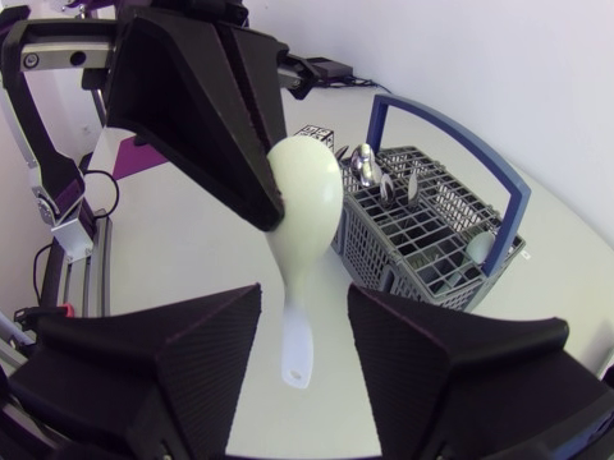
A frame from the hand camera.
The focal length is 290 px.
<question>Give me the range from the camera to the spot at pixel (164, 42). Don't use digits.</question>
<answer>Three inches.</answer>
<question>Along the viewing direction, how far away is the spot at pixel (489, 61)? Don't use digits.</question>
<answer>Twenty-one inches.</answer>
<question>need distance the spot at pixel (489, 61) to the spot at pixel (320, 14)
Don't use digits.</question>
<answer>Thirty-four inches.</answer>
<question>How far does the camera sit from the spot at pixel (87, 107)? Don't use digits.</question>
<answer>Seventy-eight inches.</answer>
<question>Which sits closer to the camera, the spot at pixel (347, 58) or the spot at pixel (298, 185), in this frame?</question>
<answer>The spot at pixel (298, 185).</answer>
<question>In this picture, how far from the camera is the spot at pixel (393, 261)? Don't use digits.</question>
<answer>Ten inches.</answer>
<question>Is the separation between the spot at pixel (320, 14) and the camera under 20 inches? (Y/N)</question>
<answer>N.</answer>
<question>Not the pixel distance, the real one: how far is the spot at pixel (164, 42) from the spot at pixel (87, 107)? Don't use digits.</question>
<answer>One hundred seventeen inches.</answer>
